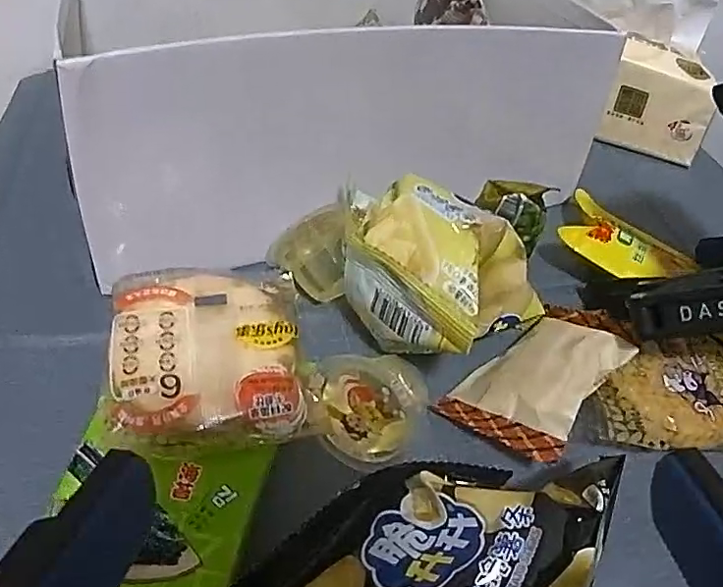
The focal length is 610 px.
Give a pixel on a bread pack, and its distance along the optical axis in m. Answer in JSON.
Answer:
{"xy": [202, 365], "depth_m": 0.210}

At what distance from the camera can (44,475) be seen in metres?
0.20

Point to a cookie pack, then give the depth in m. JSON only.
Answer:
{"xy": [695, 400], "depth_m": 0.239}

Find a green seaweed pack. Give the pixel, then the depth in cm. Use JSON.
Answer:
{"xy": [168, 541], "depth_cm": 18.0}

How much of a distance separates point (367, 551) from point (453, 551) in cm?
2.6

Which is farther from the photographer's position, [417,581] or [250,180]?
[250,180]

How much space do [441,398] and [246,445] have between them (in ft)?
0.29

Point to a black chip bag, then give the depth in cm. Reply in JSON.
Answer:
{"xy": [447, 569], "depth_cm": 15.5}

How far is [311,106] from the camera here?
245 mm

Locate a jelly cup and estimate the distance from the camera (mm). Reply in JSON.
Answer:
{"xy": [364, 407], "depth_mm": 214}

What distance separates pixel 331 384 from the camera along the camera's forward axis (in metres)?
0.22

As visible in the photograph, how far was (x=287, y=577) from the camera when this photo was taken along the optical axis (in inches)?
6.73

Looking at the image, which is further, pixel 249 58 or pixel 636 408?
pixel 636 408

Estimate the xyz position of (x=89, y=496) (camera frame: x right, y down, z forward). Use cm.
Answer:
(-4.6, 3.4, 9.0)

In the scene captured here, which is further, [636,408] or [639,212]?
[639,212]

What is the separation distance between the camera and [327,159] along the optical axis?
26.8 centimetres

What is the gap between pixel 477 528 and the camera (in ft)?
0.52

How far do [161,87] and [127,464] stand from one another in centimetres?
15.9

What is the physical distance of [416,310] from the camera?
222 mm

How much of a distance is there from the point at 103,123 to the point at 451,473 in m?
0.18

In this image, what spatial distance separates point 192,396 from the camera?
0.20 metres

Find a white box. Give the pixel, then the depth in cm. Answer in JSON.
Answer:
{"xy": [319, 129], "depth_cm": 25.5}

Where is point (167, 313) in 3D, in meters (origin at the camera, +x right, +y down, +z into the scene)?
(-0.075, 0.008, 0.224)
